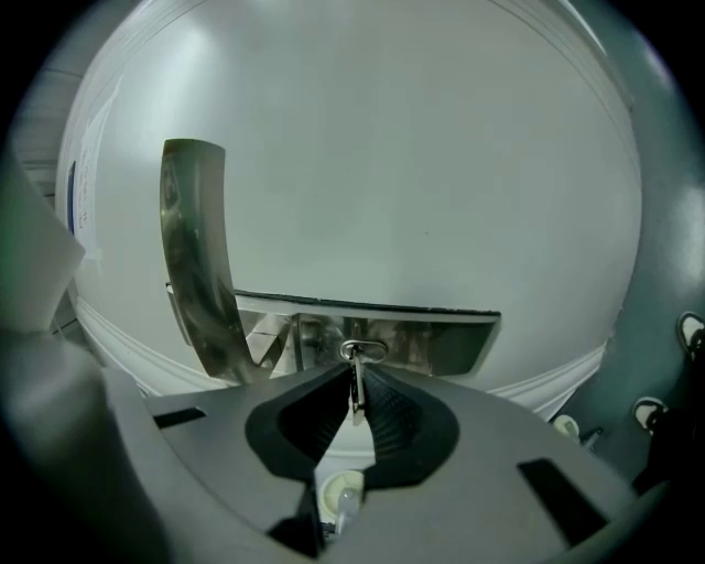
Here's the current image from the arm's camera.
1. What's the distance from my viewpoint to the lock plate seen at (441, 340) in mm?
133mm
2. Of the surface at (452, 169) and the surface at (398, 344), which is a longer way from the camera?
The surface at (398, 344)
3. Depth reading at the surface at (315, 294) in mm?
117mm
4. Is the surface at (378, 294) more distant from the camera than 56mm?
Yes
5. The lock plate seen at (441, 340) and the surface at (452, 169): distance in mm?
137mm
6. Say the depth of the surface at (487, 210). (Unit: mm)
101mm
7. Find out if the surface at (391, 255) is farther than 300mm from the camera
No
